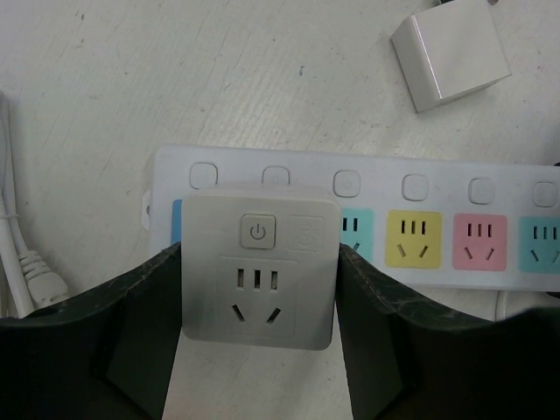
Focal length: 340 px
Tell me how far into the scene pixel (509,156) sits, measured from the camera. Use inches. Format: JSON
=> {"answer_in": 9.6}
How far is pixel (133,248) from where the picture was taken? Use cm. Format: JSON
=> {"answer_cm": 22.7}
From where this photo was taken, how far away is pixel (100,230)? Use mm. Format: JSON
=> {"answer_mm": 225}
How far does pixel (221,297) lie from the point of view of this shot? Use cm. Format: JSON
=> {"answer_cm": 12.6}
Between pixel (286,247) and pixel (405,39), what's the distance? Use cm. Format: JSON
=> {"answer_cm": 17.3}
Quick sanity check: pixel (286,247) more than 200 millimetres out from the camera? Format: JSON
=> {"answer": false}
